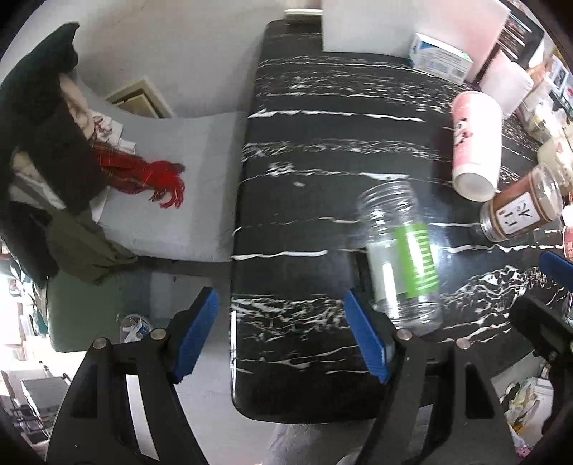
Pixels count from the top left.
The camera sees the red scarf near <143, 172> at a depth of 58.4 centimeters.
Of the pair the black marble table near <308, 143> and the green label near <401, 250>, the one farther out is the black marble table.
The distance from the camera to point <223, 294> comes out to 100.1 centimeters.
